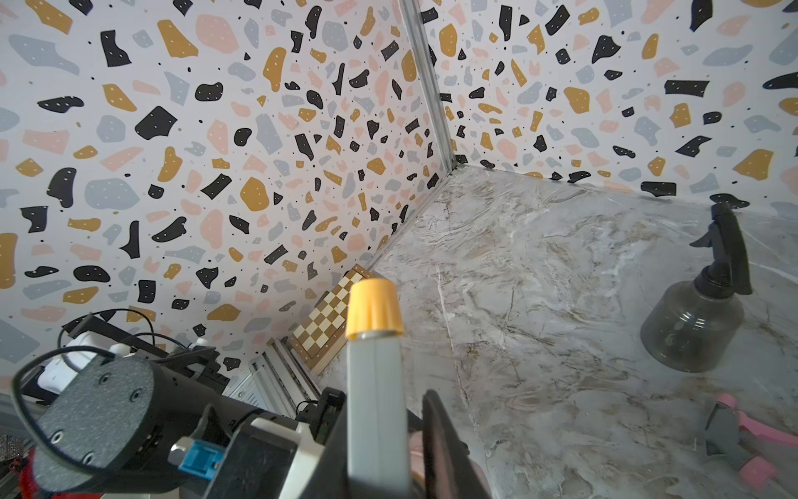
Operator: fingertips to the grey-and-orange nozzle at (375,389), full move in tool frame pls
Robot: Seen from the gripper's frame, the fingertips reach the grey-and-orange nozzle at (375,389) by moving 0.2 inches to the left, 1.2 inches up and 0.7 inches back.
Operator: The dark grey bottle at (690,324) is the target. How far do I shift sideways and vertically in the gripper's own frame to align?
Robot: To line the gripper up with the dark grey bottle at (690,324) in its own frame, it should move 14.4 inches to the right and 5.7 inches down.
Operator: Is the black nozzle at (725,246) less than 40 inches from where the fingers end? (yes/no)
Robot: yes
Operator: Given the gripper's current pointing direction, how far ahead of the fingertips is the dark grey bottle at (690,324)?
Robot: Projected onto the approach axis, the distance from the fingertips to the dark grey bottle at (690,324) comes to 8.3 inches.
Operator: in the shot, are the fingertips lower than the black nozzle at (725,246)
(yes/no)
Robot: Yes.
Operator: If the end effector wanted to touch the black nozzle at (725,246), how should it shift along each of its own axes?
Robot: The TCP reaches the black nozzle at (725,246) after a tool-frame translation of 13.6 inches to the right, 1.6 inches down and 8.0 inches forward.
